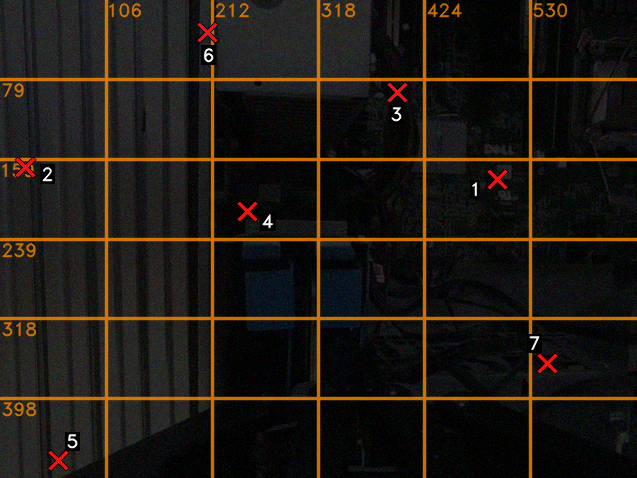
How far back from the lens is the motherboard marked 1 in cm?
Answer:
Approximately 32.0 cm.
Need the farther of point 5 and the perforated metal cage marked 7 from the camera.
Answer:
Point 5 is further.
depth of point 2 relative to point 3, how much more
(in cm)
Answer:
Around 6.0 cm deeper.
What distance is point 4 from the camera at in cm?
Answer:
It's roughly 20.9 cm from the lens.
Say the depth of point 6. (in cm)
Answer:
Point 6 sits about 15.0 cm away.
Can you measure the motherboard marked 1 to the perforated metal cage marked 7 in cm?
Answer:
Best guess: 14.5 cm.
